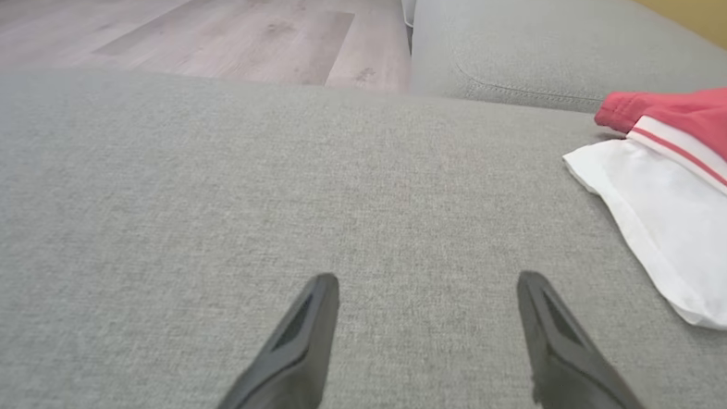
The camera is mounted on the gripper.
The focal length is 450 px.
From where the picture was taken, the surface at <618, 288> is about 17.5cm away.
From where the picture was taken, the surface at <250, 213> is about 21.3cm away.
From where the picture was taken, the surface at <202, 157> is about 25.6cm away.
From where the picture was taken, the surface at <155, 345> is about 15.4cm away.
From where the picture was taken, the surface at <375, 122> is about 30.7cm away.
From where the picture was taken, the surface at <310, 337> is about 8.5cm away.
